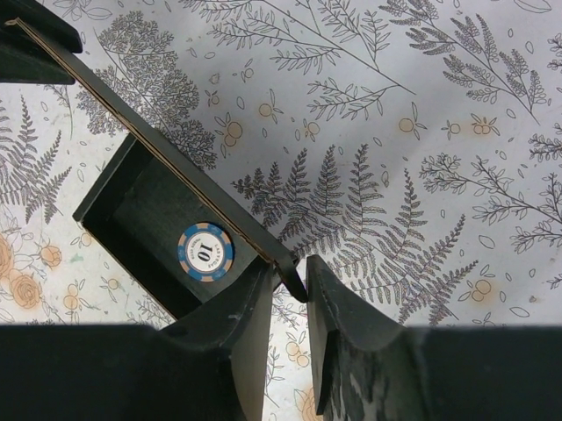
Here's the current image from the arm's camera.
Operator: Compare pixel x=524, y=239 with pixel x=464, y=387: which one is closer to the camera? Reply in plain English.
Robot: Going with pixel x=464, y=387.
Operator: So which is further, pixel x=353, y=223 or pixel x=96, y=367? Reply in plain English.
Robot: The more distant is pixel x=353, y=223.
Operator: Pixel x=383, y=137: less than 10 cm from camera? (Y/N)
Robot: N.
